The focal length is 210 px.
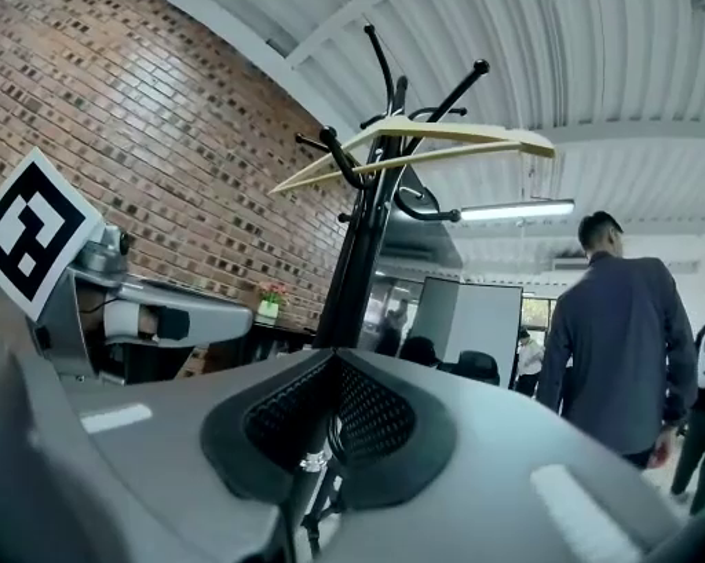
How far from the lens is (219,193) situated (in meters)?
0.85

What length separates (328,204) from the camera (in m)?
1.41

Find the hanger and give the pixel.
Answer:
[439, 131]

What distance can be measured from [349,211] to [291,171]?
573 millimetres

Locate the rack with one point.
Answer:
(362,233)

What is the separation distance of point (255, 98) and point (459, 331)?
2.02 metres

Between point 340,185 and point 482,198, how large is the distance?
70.56 inches

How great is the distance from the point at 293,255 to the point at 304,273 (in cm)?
14.5

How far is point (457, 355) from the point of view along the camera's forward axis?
1355 mm

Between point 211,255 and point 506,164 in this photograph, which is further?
point 506,164

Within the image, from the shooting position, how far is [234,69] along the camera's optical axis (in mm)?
716

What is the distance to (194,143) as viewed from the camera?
0.70 meters

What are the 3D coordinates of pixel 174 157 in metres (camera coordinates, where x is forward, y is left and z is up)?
(0.651, 0.817, 0.542)

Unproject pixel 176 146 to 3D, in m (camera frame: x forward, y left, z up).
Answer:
(0.646, 0.815, 0.600)

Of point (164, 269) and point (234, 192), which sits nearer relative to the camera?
point (164, 269)

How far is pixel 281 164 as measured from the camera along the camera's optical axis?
3.551 feet

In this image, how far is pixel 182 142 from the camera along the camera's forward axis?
65.9 cm

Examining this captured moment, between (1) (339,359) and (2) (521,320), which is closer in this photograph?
(1) (339,359)

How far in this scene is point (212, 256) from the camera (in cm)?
88.4
